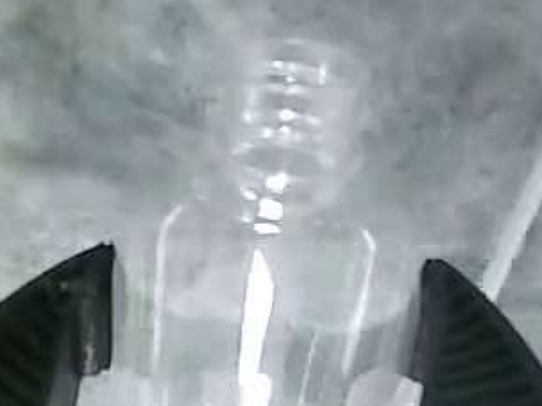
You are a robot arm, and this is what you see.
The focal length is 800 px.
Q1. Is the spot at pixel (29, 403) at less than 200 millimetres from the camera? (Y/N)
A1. Y.

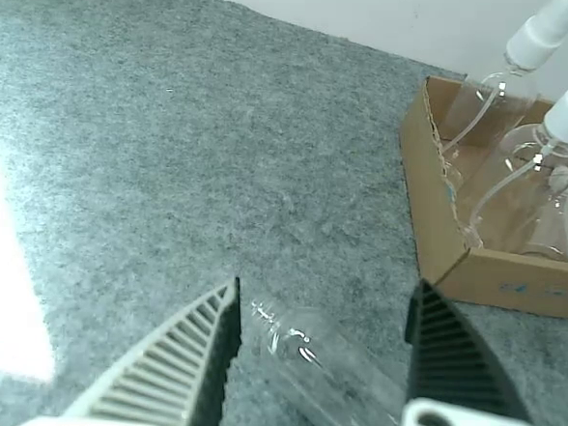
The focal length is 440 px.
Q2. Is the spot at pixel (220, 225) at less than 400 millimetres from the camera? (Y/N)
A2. Y.

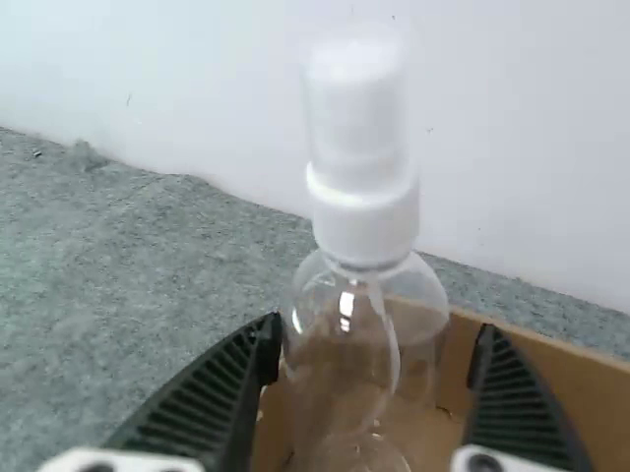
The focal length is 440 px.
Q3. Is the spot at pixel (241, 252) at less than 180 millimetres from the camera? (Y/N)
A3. N.

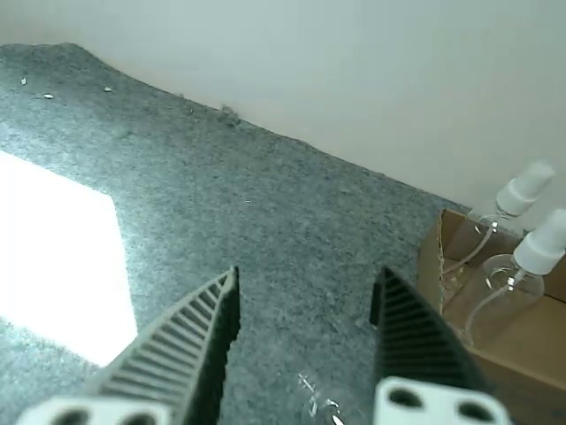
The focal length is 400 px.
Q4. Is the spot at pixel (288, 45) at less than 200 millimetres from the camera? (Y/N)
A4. N.

